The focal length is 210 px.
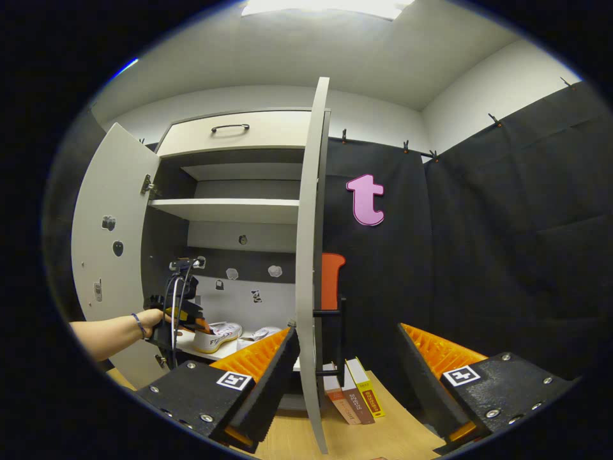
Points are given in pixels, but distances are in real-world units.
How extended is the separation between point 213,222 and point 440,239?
3.256 feet

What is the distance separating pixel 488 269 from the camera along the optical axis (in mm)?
516

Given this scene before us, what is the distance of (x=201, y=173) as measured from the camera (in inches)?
26.14

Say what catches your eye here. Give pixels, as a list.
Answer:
- desk (393,437)

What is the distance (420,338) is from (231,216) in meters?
0.649

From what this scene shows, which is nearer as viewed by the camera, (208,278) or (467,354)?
(467,354)

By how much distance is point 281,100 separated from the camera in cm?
173.3

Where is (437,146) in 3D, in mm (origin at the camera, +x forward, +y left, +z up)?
(1293, -1052, 815)

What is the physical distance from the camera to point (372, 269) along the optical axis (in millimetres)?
797

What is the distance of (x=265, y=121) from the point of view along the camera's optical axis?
503 mm

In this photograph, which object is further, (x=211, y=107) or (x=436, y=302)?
(x=211, y=107)

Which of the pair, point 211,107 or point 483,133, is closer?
point 483,133

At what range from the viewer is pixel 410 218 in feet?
2.781

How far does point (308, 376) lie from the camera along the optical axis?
0.161 metres

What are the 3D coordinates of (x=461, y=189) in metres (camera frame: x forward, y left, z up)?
(0.711, -0.695, 0.222)

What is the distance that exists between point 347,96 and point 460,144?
57.67 inches

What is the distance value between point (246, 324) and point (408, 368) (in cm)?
73.0

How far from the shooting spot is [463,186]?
693 millimetres
